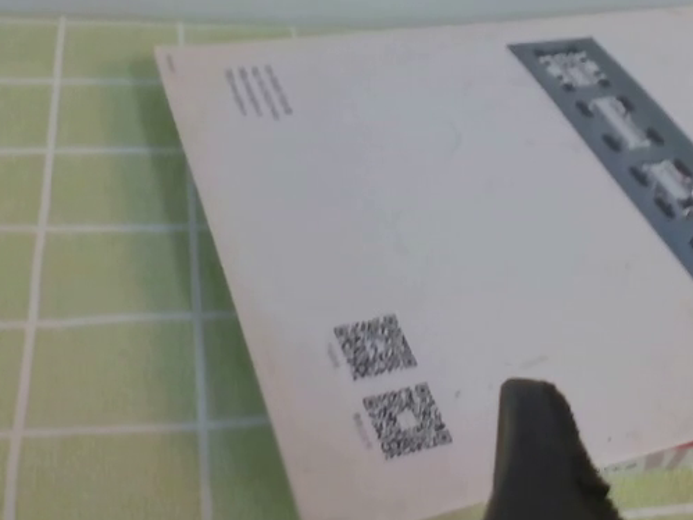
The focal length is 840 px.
<question>Of the spot at pixel (613,155) and the spot at pixel (338,21), which has the smaller depth?</question>
<answer>spot at pixel (613,155)</answer>
<question>I'm trying to tell which is farther from the camera, the spot at pixel (242,17) or the spot at pixel (592,515).</question>
<answer>spot at pixel (242,17)</answer>
<question>Which one is farther, camera-wise: the spot at pixel (275,10) or the spot at pixel (478,149)?</question>
<answer>spot at pixel (275,10)</answer>
<question>Could you check if the spot at pixel (447,66) is closer to the camera than 200 mm? Yes or no?</question>
<answer>No</answer>
